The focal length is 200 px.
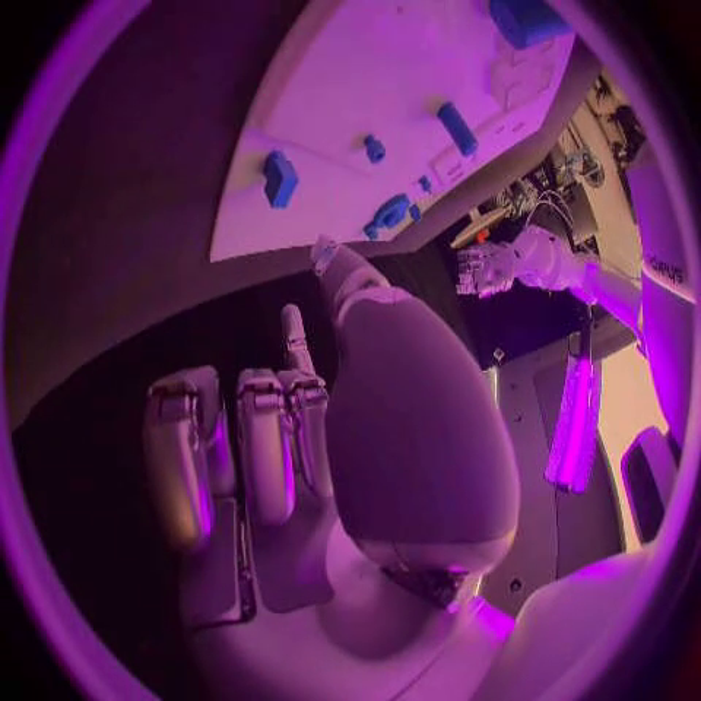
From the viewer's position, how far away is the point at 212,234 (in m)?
0.130

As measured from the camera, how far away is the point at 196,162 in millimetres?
74

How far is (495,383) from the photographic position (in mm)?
2013

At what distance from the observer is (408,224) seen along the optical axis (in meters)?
0.391

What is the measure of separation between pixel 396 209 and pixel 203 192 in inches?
9.71

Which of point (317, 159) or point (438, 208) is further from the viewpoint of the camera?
point (438, 208)

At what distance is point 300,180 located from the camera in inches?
5.24

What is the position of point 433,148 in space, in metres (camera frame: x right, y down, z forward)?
(0.100, -0.184, 0.165)

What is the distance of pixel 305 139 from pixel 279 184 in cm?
2.9

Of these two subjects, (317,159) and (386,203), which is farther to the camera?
(386,203)

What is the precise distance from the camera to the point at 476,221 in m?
1.236

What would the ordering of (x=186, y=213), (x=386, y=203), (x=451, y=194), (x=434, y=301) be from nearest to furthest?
1. (x=186, y=213)
2. (x=386, y=203)
3. (x=451, y=194)
4. (x=434, y=301)

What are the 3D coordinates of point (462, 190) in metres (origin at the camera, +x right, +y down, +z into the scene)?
(0.260, -0.284, 0.335)

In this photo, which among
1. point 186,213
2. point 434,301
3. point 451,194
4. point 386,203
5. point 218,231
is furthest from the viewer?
point 434,301

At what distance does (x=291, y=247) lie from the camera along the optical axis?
0.789ft

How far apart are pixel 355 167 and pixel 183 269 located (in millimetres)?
174

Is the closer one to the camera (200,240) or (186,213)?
(186,213)

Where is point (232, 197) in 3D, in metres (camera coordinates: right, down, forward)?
(-0.080, -0.087, 0.111)

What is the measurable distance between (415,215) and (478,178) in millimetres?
192

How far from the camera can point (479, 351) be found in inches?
91.77

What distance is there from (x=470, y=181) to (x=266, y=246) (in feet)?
1.363

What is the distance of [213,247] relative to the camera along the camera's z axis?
13.9cm

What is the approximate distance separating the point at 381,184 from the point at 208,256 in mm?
199
